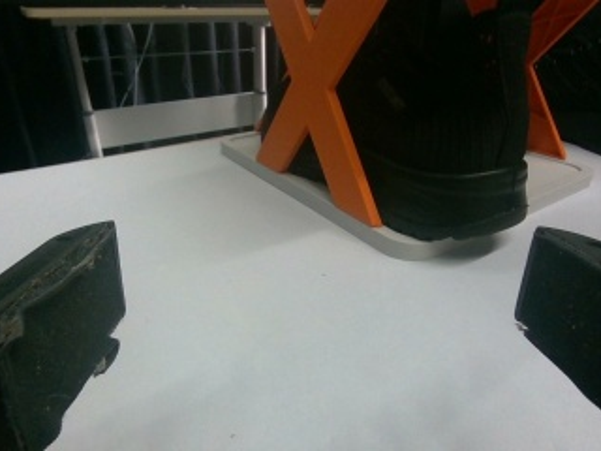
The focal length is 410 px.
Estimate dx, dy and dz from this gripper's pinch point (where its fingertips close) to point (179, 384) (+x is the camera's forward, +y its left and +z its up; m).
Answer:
(0.046, 0.053, -0.056)

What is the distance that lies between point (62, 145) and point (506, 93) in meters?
1.697

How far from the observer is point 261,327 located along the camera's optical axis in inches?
7.45

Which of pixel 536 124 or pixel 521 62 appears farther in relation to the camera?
pixel 536 124

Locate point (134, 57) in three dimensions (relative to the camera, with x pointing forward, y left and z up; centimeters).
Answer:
(186.1, 77.7, 78.4)

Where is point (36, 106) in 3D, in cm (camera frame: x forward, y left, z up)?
(141.0, 94.6, 42.8)

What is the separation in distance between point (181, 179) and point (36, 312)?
29.9 centimetres

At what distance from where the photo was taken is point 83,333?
0.074 metres

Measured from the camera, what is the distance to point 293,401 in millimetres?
155

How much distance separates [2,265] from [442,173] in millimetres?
256

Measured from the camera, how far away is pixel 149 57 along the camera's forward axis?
1900 mm

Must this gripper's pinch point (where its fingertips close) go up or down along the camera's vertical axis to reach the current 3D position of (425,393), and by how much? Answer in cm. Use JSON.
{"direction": "down", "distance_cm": 5.8}

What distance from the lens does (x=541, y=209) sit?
0.312 metres

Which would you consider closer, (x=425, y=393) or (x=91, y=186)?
(x=425, y=393)

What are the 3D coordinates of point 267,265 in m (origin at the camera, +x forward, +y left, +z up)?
(0.236, 0.019, -0.023)

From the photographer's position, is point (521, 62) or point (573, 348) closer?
point (573, 348)

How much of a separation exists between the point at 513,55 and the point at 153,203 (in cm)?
24.9

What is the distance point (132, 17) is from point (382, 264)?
1.302 m

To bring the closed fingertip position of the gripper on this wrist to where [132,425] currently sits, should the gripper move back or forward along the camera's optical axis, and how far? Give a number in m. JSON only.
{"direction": "forward", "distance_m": 0.029}

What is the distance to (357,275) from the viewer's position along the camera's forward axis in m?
0.229

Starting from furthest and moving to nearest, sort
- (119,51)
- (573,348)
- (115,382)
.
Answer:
(119,51), (115,382), (573,348)

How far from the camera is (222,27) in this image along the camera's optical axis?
2069 millimetres

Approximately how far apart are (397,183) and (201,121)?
5.578 ft

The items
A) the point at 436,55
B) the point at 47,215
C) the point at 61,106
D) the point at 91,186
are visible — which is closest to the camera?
the point at 436,55

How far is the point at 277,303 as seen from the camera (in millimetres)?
205

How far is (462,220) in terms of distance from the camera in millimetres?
229

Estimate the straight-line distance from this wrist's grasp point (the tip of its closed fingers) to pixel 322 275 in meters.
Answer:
0.116
